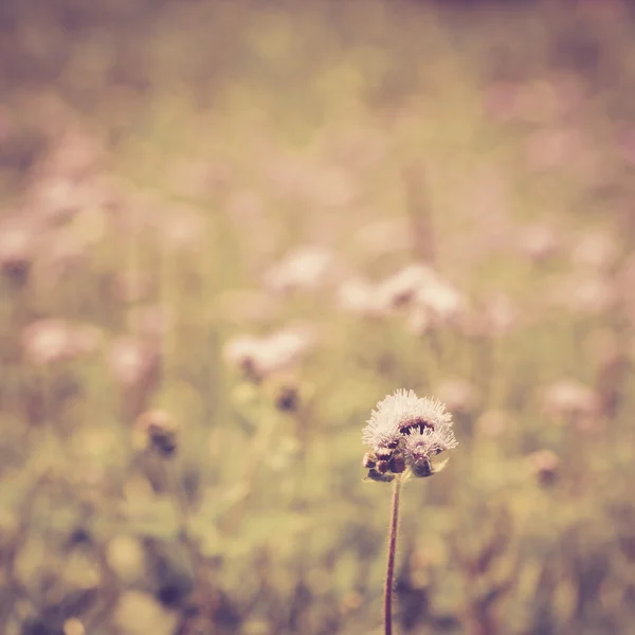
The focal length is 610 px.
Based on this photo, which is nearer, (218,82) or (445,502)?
(445,502)

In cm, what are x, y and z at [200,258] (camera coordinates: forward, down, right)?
(389, -37, -74)

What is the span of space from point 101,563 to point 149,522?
283mm

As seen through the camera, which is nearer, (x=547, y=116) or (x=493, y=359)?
(x=493, y=359)

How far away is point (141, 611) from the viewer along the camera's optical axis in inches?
72.5

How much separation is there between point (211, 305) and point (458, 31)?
800 cm

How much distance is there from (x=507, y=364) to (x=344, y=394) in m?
0.97

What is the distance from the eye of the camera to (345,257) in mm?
3902

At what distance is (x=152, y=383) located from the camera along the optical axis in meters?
2.60

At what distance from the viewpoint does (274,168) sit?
5.12m

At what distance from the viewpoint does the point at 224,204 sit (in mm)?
4645

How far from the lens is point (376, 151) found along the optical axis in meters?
5.60

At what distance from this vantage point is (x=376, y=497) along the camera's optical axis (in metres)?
2.23

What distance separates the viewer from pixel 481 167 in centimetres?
595

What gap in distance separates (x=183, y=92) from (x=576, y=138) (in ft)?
14.4

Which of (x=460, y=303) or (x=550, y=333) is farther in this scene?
(x=550, y=333)

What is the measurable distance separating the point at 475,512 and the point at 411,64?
7468 millimetres

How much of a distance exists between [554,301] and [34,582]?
2.62m

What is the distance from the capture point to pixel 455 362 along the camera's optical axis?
2.93 m

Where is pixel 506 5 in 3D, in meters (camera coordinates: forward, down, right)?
(10.86, -5.52, 3.35)

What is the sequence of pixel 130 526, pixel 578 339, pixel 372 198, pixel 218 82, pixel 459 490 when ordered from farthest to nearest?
pixel 218 82 > pixel 372 198 > pixel 578 339 > pixel 459 490 > pixel 130 526

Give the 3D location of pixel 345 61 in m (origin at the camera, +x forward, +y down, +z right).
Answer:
(8.30, -3.46, 0.38)

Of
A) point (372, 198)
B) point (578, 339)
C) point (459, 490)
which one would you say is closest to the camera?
point (459, 490)
